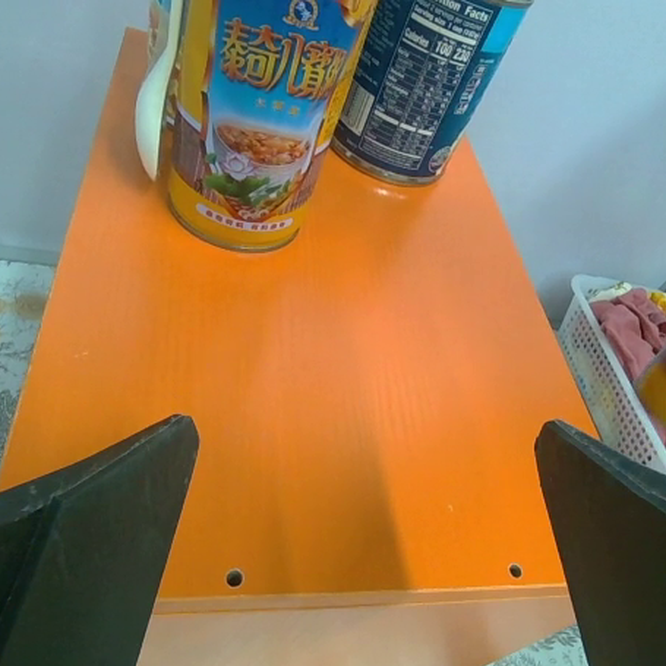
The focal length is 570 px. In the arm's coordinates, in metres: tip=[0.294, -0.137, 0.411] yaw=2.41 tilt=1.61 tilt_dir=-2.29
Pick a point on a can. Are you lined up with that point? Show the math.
Can: at (433, 51)
Where the gripper would land, going straight down: (300, 521)
Error right in the image: about 0.025 m
Error up in the image: about 0.215 m
Image right, in the arm's axes = (cos(yaw), sin(yaw)) = (cos(2.41), sin(2.41)) = (-0.744, 0.668)
Image up, in the arm's axes = (-sin(yaw), cos(yaw)) = (-0.668, -0.744)
Move = error right * image right + error up * image up = 0.025 * (-0.744, 0.668) + 0.215 * (-0.668, -0.744) = (-0.162, -0.143) m
New position = tip + move = (0.294, -0.137) + (-0.162, -0.143) = (0.132, -0.280) m
Distance to move = sqrt((-0.162)^2 + (-0.143)^2) = 0.216 m
Lined up (within 0.02 m)? 0.216 >= 0.02, so no
